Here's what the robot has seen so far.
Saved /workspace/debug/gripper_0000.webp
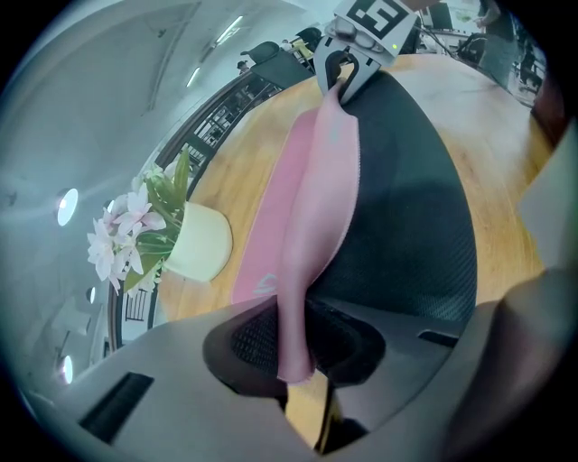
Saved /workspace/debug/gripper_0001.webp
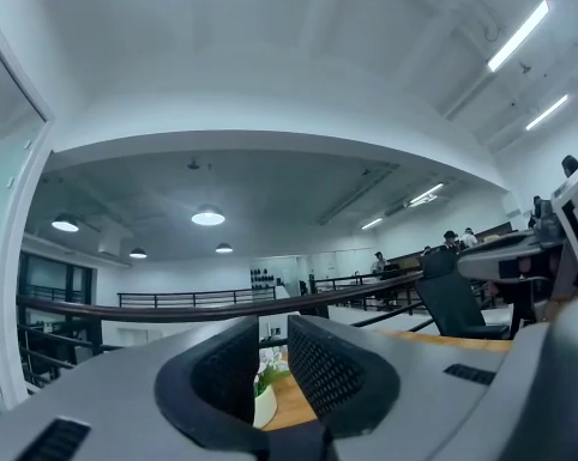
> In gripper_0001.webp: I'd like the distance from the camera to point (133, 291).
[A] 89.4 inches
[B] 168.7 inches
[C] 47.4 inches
[B] 168.7 inches
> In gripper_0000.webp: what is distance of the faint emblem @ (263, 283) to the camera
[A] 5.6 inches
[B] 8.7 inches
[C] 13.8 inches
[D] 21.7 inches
[A] 5.6 inches
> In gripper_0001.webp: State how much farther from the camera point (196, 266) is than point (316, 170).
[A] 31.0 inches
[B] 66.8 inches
[B] 66.8 inches
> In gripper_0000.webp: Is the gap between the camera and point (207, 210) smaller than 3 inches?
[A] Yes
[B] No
[B] No
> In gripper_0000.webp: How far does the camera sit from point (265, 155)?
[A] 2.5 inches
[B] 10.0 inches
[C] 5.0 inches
[B] 10.0 inches
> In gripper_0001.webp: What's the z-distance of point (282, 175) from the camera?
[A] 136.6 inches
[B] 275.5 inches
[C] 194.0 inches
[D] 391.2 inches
[A] 136.6 inches
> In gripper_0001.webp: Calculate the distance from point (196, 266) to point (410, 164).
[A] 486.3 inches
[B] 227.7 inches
[B] 227.7 inches
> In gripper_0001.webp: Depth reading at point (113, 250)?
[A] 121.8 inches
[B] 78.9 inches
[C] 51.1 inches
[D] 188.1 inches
[A] 121.8 inches
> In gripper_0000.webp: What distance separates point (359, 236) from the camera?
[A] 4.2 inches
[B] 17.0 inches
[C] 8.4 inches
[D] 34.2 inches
[A] 4.2 inches
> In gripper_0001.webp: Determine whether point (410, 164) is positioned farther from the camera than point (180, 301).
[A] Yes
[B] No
[B] No
